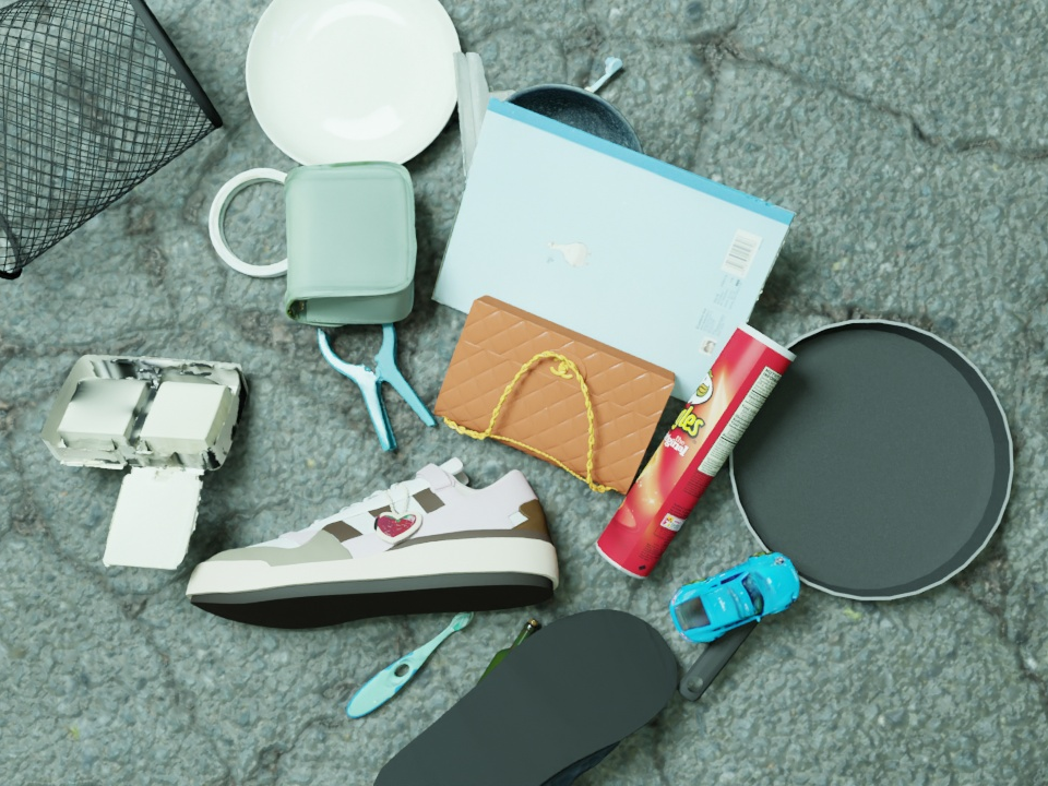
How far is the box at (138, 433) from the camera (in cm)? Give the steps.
Opposite edges: (143, 357), (143, 568)
Actual span across the line of sight ≈ 16.8 cm
Apparent span = 568 - 357 = 211 px
Focal length ≈ 1000 px
Depth = focal length × actual span / apparent span = 1000 × 16.8 / 211 = 79.6 cm
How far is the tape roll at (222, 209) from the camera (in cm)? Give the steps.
Opposite edges: (253, 168), (253, 277)
Actual span across the line of sight ≈ 9.4 cm
Apparent span = 277 - 168 = 109 px
Depth = focal length × actual span / apparent span = 1000 × 9.4 / 109 = 86.2 cm
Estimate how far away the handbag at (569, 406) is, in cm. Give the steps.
Opposite edges: (451, 358), (651, 440)
Actual span across the line of sight ≈ 17.6 cm
Apparent span = √((651 - 451)² + (440 - 358)²) = 216 px
Depth = focal length × actual span / apparent span = 1000 × 17.6 / 216 = 81.5 cm
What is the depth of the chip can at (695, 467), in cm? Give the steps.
Opposite edges: (767, 337), (614, 566)
Actual span across the line of sight ≈ 21.9 cm
Apparent span = √((767 - 614)² + (566 - 337)²) = 275 px
Depth = focal length × actual span / apparent span = 1000 × 21.9 / 275 = 79.6 cm
